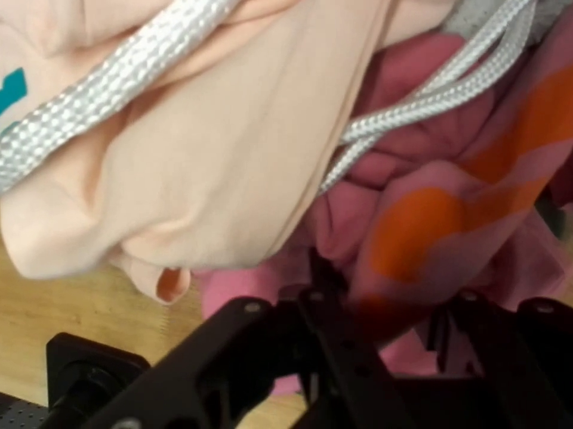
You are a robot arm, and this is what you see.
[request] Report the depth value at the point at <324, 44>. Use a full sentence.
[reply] Relative to the camera, the point at <324, 44> sits at a depth of 4.5 inches.
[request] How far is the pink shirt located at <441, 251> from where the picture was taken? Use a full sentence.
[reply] The estimated depth of the pink shirt located at <441, 251> from the camera is 4.7 inches.
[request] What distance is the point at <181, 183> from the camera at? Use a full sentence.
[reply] Relative to the camera, the point at <181, 183> sits at a depth of 5.0 inches.
